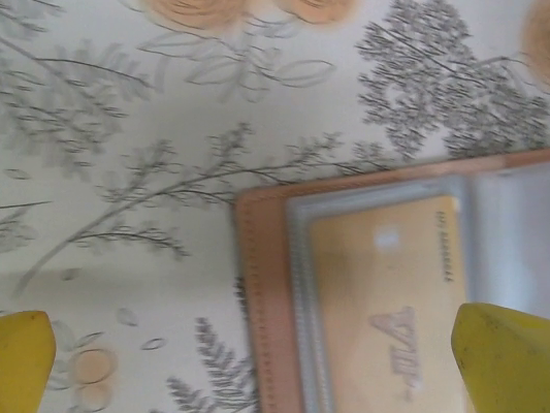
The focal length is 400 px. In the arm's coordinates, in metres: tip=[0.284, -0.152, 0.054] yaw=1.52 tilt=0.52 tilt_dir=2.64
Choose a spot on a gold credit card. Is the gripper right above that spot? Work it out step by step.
Gold credit card: pixel (389, 262)
Spot straight below the gripper: (223, 286)
Gap right in the image ≈ 0.061 m
Gap up in the image ≈ 0.004 m
Image right, in the arm's axes = (cos(yaw), sin(yaw)) = (cos(1.52), sin(1.52)) = (0.051, 0.999)
Image up, in the arm's axes = (-sin(yaw), cos(yaw)) = (-0.999, 0.051)
Move = gap right × image right + gap up × image up = 0.061 × (0.051, 0.999) + 0.004 × (-0.999, 0.051) = (-0.001, 0.061) m
Target = tip + move = (0.284, -0.152) + (-0.001, 0.061) = (0.283, -0.091) m
Length of the move = √((-0.001)² + 0.061²) = 0.061 m
Lined up (within 0.02 m)? 0.061 ≥ 0.02, so no
